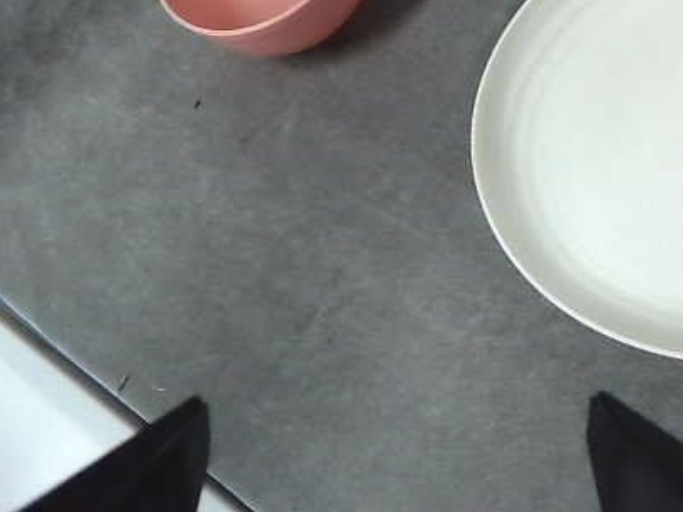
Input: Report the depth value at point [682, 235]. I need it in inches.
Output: around 11.7 in
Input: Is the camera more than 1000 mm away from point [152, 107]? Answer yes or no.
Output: no
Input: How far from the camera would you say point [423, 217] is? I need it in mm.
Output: around 354 mm
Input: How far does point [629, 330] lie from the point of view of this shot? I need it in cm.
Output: around 28.3 cm
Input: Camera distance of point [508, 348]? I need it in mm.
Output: around 318 mm
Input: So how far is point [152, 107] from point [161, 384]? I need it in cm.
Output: around 16.4 cm
